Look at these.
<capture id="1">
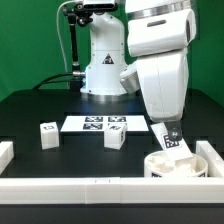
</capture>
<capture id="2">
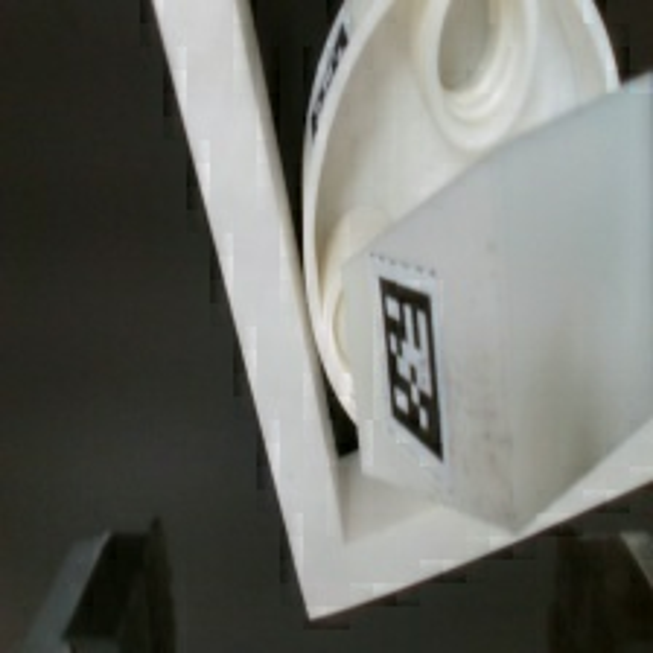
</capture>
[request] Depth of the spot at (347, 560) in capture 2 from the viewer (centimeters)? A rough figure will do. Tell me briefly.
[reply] Estimated at 18 cm.
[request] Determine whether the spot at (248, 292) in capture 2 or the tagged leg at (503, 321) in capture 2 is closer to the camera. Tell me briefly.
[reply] The tagged leg at (503, 321) in capture 2 is nearer the lens.
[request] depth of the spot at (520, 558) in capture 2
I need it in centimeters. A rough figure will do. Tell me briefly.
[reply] 23 cm from the camera.
